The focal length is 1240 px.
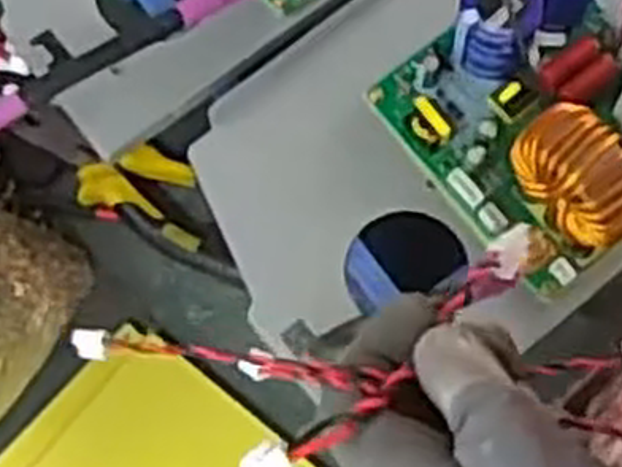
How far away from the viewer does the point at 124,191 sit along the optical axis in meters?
0.617

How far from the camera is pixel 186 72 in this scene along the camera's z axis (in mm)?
556

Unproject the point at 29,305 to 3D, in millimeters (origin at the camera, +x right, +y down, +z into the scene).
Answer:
(-126, 33, 560)

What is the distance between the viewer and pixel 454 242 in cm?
54.1

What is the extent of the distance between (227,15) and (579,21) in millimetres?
157

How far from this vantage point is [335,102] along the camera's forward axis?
0.551 metres

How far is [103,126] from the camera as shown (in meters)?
0.550

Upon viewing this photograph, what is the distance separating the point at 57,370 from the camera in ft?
1.928

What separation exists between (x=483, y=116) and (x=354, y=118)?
0.185 feet

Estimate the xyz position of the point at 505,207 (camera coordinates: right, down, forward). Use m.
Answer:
(0.084, -0.011, 0.531)

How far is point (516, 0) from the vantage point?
0.512 metres

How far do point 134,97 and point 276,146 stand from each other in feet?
0.220

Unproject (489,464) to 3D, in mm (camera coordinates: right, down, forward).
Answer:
(46, 59, 312)

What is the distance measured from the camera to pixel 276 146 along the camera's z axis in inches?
21.48

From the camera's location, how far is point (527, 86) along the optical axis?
536mm
